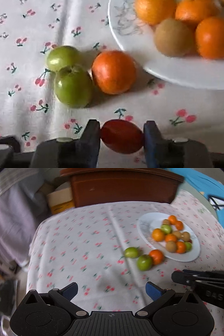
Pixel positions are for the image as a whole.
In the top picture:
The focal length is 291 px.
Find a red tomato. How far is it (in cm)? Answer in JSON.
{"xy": [122, 136], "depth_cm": 13.5}
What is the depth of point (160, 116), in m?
0.195
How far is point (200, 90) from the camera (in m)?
0.196
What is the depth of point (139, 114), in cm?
20.2
